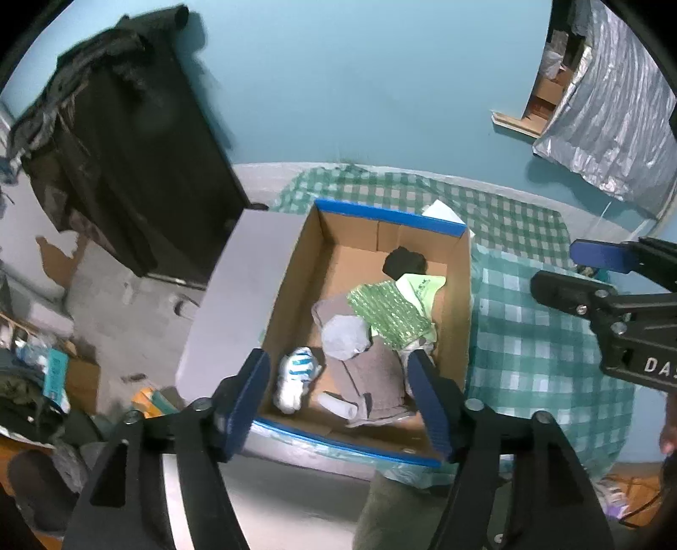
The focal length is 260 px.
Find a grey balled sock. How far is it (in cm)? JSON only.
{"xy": [345, 336], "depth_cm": 32.1}
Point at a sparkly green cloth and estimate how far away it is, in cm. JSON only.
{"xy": [392, 315], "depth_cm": 33.0}
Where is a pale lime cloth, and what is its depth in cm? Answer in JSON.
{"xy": [423, 288], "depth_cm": 38.5}
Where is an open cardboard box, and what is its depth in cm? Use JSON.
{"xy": [459, 296], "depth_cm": 31.7}
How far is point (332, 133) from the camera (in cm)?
81.4
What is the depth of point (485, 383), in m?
0.33
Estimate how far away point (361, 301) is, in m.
0.34
